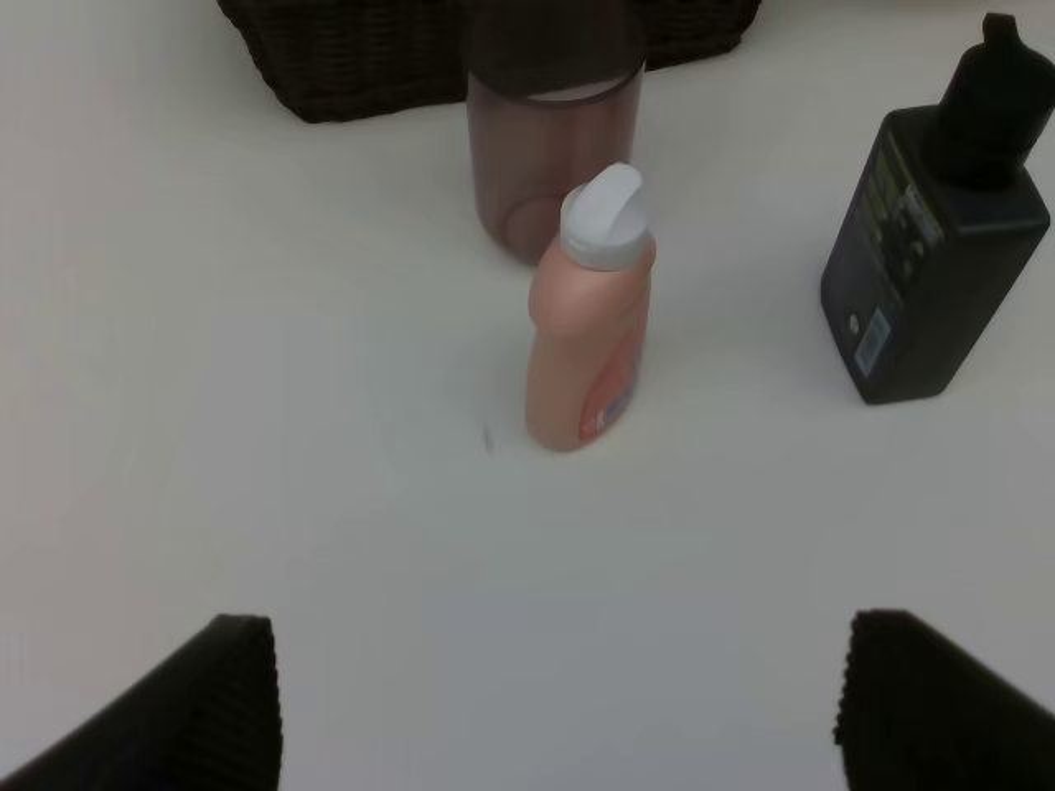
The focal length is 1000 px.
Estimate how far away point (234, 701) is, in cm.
9.9
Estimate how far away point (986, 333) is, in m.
0.444
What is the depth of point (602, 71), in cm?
36.5
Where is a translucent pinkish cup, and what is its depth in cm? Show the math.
Pixel: (554, 65)
Opposite edges: (470, 131), (633, 131)
Apparent size = 633 − 470 = 163 px
Physical size ≈ 6.4 cm
Distance from the camera = focal length × physical size ÷ apparent size = 1000 × 6.4 ÷ 163 = 39.3 cm
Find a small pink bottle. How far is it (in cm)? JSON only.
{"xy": [587, 305], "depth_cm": 31.8}
